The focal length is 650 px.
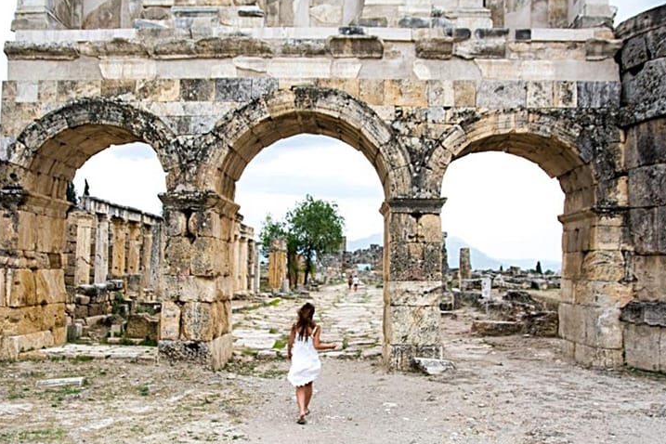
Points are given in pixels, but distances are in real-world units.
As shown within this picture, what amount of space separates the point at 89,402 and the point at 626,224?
23.9 feet

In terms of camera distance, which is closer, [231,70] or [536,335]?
[231,70]

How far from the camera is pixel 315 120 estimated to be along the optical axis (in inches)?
375

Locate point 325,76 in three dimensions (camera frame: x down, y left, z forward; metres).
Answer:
(-2.05, 0.11, 9.24)

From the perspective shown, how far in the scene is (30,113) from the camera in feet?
30.6

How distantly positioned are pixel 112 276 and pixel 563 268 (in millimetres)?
13931

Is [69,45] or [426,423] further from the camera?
[69,45]

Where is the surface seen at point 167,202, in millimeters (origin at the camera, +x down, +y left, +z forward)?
(-278, 2301, 8992)

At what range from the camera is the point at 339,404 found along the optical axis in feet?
23.3

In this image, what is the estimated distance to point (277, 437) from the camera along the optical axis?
575cm

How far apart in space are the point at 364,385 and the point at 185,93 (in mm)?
4731

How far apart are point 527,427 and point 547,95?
5.03 m

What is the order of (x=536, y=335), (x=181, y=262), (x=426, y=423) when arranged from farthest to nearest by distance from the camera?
(x=536, y=335) → (x=181, y=262) → (x=426, y=423)

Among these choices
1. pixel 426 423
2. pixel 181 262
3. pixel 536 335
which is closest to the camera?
pixel 426 423

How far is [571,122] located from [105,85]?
663cm

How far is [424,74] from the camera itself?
9304mm

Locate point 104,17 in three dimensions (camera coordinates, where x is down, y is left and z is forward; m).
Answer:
(-3.32, 3.70, 10.46)

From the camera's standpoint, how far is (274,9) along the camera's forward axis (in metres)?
10.1

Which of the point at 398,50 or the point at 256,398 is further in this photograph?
the point at 398,50

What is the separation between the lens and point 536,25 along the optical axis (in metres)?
10.3

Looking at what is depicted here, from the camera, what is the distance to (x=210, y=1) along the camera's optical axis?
31.4 feet

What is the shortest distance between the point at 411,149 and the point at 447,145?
0.51 m

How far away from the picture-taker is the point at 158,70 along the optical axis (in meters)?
9.29
